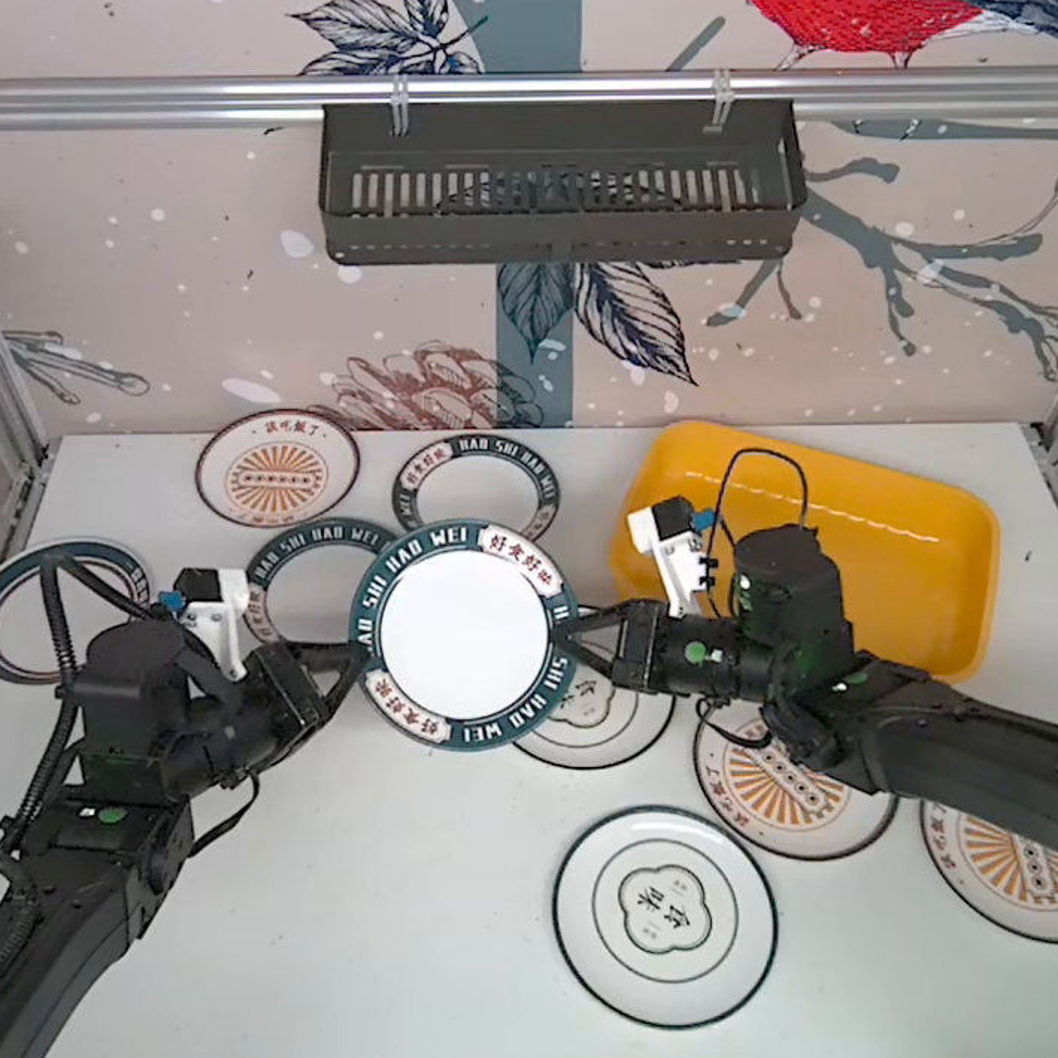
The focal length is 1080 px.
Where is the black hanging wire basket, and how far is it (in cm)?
(403, 190), 94.6 cm
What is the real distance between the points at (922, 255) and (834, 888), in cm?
63.1
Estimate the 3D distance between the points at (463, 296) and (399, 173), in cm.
20.5
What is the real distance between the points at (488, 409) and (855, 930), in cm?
66.0
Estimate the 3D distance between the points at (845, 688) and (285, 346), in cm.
72.4
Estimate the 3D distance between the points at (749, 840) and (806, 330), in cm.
55.7
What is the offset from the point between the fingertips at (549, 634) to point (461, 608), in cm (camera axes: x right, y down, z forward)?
-6.9, -2.1, -0.1
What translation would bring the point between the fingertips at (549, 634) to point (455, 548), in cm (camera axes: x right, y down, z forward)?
-7.4, -6.8, 0.7
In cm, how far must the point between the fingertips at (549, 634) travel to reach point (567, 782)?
17.8
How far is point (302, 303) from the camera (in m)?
1.136
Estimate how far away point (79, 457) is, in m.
1.225
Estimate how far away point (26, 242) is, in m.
1.079
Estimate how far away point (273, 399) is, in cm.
123.5
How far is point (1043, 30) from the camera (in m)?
0.930
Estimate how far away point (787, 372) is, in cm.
120.6
